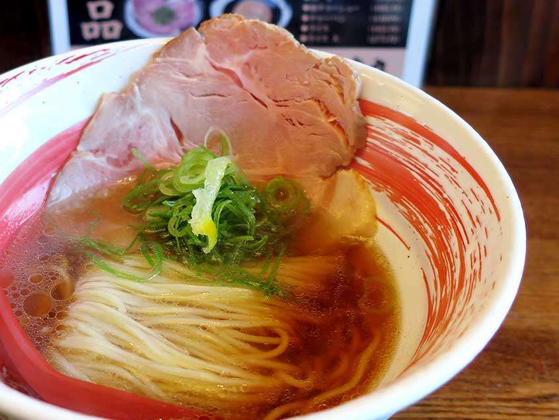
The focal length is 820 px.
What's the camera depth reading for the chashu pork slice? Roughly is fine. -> Approximately 336 millimetres.
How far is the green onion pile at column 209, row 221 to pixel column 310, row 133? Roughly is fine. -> Approximately 57 millimetres.
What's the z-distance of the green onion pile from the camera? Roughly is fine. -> Approximately 305 millimetres.
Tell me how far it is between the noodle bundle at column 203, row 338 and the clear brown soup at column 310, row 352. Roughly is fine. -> Approximately 38 millimetres.
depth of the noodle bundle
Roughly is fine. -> Approximately 294 millimetres.
